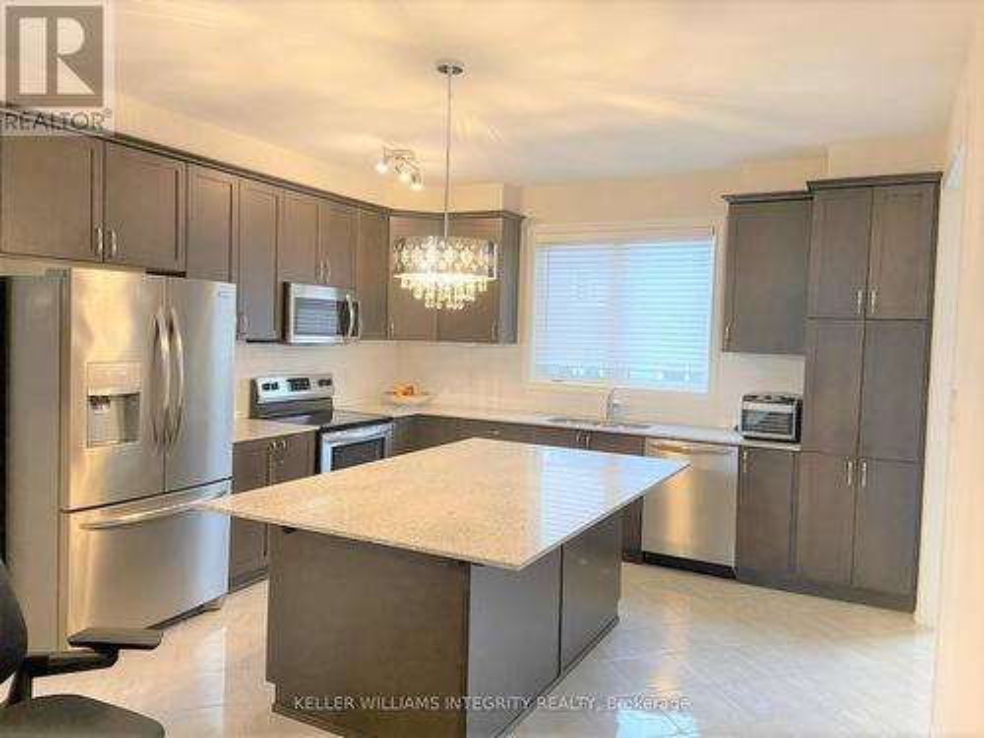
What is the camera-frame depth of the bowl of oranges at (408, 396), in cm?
578.5
